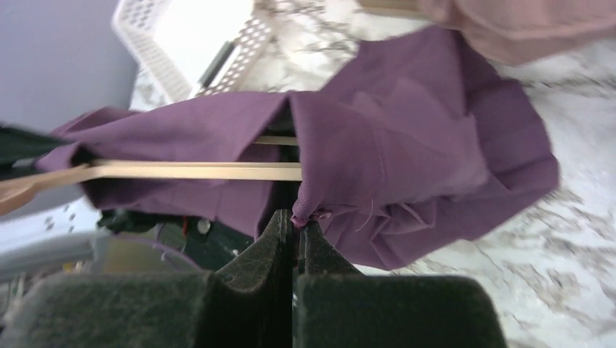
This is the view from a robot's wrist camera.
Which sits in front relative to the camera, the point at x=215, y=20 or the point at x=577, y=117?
The point at x=577, y=117
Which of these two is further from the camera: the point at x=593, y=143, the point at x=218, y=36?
The point at x=218, y=36
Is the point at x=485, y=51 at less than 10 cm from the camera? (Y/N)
N
